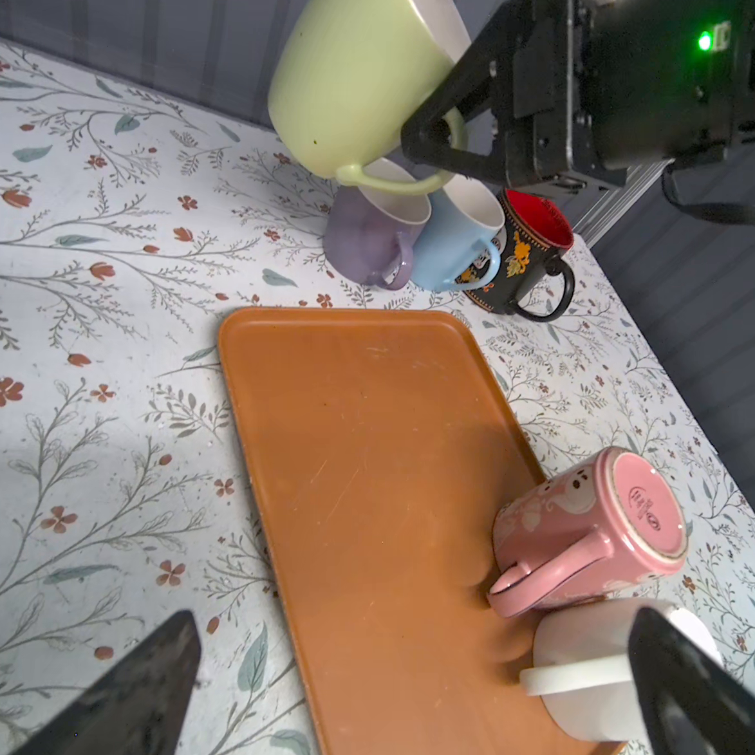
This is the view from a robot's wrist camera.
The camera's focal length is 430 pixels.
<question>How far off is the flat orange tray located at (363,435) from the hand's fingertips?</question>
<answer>10.3 in</answer>
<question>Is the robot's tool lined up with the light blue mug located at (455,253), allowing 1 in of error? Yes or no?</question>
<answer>No</answer>
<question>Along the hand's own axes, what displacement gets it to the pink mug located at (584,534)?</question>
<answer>4.6 in right, then 4.9 in down, then 6.1 in forward</answer>
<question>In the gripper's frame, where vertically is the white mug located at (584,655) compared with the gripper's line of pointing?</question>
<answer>7.6 in down</answer>
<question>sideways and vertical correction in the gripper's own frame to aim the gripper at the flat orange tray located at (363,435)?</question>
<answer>1.5 in left, then 4.1 in down</answer>
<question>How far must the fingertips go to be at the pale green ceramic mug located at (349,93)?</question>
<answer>9.1 in</answer>
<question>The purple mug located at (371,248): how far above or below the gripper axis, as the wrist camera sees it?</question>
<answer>0.5 in up</answer>
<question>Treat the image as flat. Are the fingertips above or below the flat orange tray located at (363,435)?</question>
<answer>Below</answer>
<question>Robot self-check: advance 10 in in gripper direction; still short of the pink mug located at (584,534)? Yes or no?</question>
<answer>No</answer>
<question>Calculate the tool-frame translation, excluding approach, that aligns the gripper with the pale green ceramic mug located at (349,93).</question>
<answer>1.2 in left, then 4.5 in up</answer>
